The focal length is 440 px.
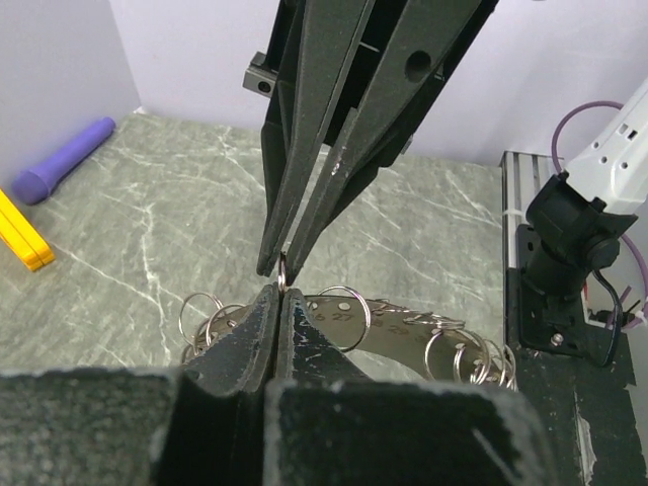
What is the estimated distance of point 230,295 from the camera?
53.6cm

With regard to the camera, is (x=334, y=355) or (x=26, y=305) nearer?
(x=334, y=355)

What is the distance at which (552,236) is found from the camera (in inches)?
18.22

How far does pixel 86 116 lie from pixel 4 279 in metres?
0.338

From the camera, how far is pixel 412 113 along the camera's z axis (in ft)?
0.585

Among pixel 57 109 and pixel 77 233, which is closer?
pixel 77 233

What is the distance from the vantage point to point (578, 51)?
62.7 centimetres

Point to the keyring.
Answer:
(368, 322)

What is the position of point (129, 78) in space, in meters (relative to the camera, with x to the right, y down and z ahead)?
(-0.381, -0.322, 0.833)

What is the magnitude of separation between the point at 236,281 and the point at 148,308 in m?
0.111

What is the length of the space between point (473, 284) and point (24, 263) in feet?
1.908

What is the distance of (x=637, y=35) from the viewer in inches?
23.53

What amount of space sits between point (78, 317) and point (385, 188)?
46.2cm

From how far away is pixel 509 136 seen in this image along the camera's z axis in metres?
0.739

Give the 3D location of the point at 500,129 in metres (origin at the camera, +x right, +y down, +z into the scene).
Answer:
(0.290, -0.188, 0.733)

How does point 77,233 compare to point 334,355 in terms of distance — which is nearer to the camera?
point 334,355

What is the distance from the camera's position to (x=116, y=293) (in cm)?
53.5

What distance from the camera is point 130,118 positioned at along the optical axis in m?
0.829
